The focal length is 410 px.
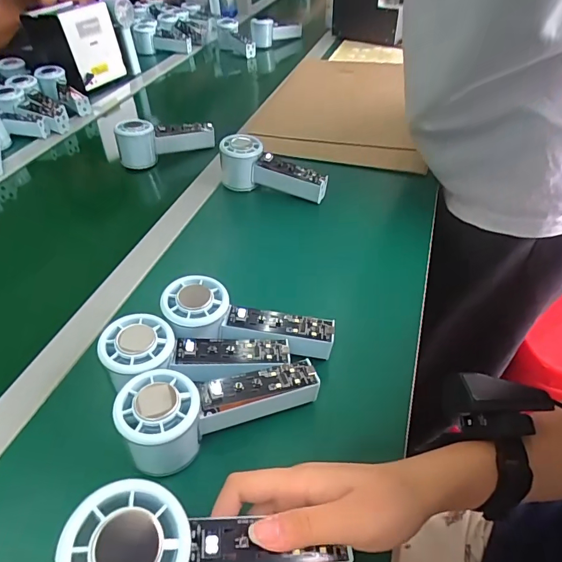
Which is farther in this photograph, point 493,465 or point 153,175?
point 153,175

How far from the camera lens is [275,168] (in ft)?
1.811

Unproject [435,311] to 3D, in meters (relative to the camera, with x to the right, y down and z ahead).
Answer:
(0.219, 0.044, 0.593)

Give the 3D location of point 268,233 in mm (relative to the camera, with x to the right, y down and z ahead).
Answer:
(-18, -63, 558)

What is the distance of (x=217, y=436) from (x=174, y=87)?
108.4 centimetres

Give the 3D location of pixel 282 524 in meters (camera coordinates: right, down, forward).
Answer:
(0.001, 0.130, 0.216)

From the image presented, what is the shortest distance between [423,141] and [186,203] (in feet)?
1.079

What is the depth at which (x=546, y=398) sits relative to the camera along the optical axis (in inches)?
11.93

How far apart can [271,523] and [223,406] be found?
9.9 cm

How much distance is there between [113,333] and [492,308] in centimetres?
49.6

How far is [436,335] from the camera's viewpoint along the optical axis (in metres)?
0.613

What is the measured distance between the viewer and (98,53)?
84.9 centimetres

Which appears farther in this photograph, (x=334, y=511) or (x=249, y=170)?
(x=249, y=170)

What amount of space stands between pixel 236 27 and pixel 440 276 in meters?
0.867

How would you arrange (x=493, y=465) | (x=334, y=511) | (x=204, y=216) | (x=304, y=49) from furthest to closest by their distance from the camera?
(x=304, y=49)
(x=204, y=216)
(x=493, y=465)
(x=334, y=511)

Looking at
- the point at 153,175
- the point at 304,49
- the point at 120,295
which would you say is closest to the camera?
the point at 120,295

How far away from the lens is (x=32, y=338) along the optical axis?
885 mm

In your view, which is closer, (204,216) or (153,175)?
(204,216)

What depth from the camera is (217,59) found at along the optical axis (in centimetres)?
115.3

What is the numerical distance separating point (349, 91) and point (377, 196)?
1.537ft

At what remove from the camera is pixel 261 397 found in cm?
31.1

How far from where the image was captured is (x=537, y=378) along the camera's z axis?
0.701 metres

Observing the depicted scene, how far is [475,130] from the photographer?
0.482 metres
